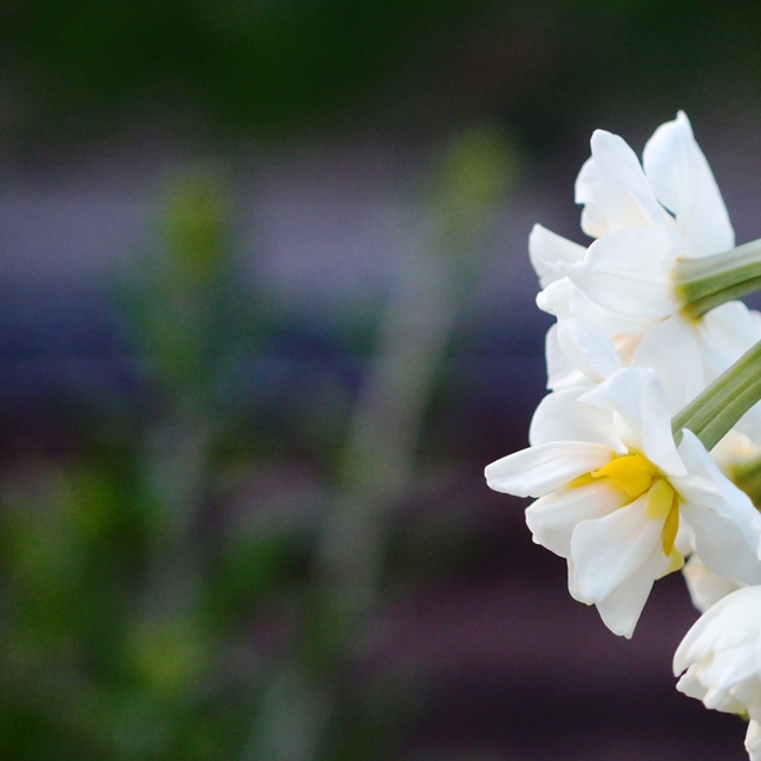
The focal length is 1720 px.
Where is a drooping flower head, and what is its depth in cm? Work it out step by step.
Pixel: (623, 494)
Opposite edges: (536, 414), (725, 566)
Size in the image = √((725 - 536)² + (566 - 414)²) = 243 px
Physical size ≈ 3.0 cm
Depth = focal length · physical size / size in the image = 1720 · 3.0 / 243 = 21.2 cm
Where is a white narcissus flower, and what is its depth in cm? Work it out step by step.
Pixel: (640, 269)
Opposite edges: (660, 126), (674, 409)
Size in the image = √((674 - 660)² + (409 - 126)²) = 283 px
Physical size ≈ 3.8 cm
Depth = focal length · physical size / size in the image = 1720 · 3.8 / 283 = 23.1 cm
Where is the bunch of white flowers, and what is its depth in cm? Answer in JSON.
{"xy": [670, 479], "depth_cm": 21.1}
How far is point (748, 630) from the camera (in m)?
0.201
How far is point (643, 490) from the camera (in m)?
0.218
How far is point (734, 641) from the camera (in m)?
0.201
